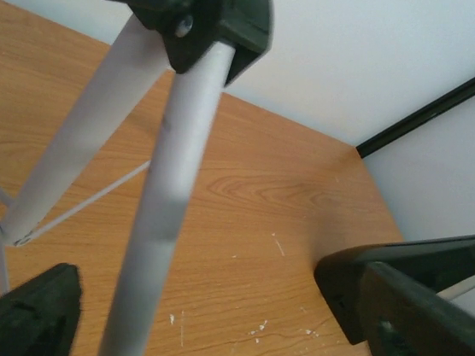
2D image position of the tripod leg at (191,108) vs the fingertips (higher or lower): Higher.
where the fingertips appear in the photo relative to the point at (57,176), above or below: Below.
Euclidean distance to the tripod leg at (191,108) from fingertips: 50 mm.
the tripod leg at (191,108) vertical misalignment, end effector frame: Up 48 mm.
